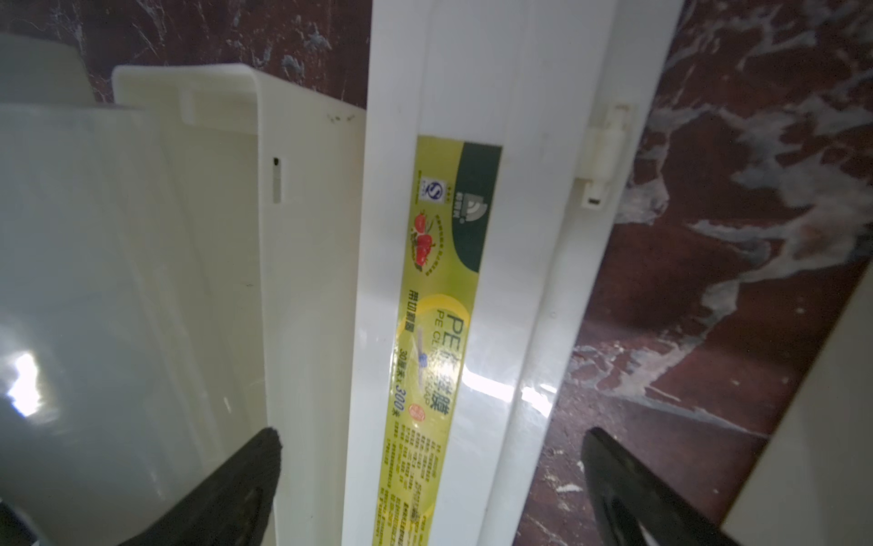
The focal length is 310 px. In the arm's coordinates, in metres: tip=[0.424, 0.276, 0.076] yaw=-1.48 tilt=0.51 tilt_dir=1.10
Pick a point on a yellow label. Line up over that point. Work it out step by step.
Yellow label: pixel (456, 167)
Going straight down, the gripper lands at: (463, 391)
Error right in the picture: about -0.003 m
Error up in the picture: about 0.079 m
Picture right, in the arm's axes = (cos(yaw), sin(yaw)) = (cos(-1.48), sin(-1.48)) = (0.091, -0.996)
Picture up, in the arm's axes = (-sin(yaw), cos(yaw)) = (0.996, 0.091)
Move = error right * picture right + error up * picture up = -0.003 * (0.091, -0.996) + 0.079 * (0.996, 0.091) = (0.078, 0.010) m
New position = tip + move = (0.424, 0.276) + (0.078, 0.010) = (0.502, 0.286) m
Distance to move = sqrt(0.078^2 + 0.010^2) = 0.079 m
Lined up before moving (within 0.02 m)? 0.079 >= 0.02, so no
